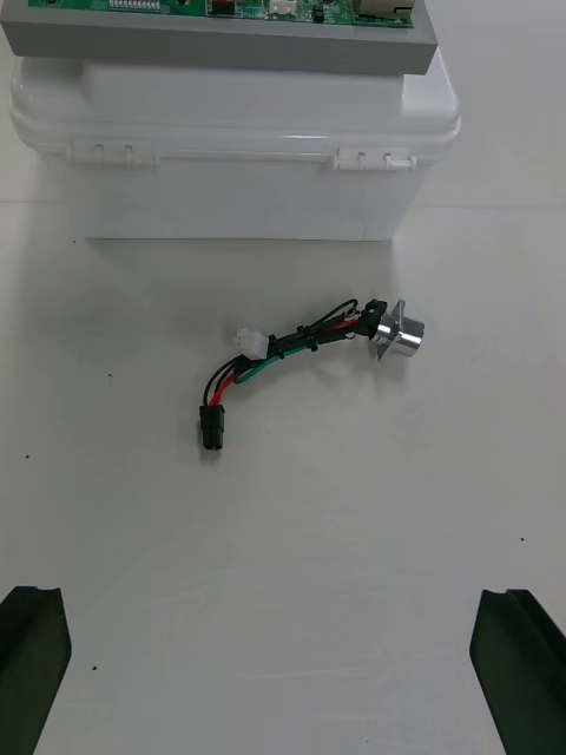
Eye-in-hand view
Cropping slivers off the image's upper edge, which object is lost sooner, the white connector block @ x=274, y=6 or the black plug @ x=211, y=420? the white connector block
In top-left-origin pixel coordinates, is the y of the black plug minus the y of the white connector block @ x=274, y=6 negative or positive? positive
